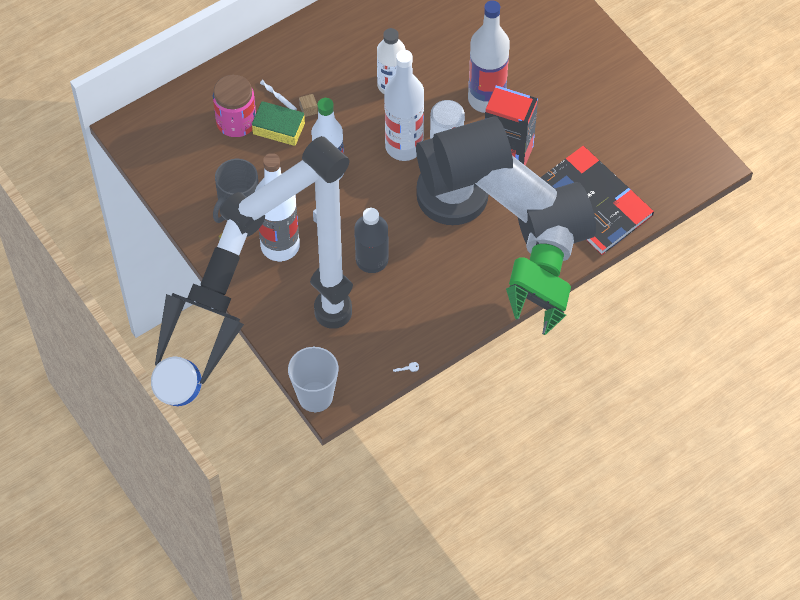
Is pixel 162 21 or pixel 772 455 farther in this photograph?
pixel 162 21

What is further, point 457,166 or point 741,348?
point 741,348

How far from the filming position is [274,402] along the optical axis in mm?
4824

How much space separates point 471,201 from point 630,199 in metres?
0.313

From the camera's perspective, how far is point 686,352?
16.035ft

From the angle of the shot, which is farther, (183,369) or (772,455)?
(772,455)

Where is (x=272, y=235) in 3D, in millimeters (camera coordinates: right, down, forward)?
(-242, -122, 3886)

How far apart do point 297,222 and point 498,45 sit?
52.0cm

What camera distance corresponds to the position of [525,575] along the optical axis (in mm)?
4613

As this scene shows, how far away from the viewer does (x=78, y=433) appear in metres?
4.786

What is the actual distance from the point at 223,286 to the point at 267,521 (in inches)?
47.45

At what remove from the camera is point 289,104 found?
13.567 ft

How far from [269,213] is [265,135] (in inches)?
12.97

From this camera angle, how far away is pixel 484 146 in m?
3.701

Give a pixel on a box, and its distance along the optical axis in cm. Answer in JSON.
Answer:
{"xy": [515, 119], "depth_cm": 392.9}

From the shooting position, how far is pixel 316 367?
12.465 ft

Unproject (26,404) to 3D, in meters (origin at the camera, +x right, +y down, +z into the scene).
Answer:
(-0.879, 0.246, 4.822)

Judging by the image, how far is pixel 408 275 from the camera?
12.973ft

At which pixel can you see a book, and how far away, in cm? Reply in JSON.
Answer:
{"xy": [604, 196], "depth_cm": 402.0}
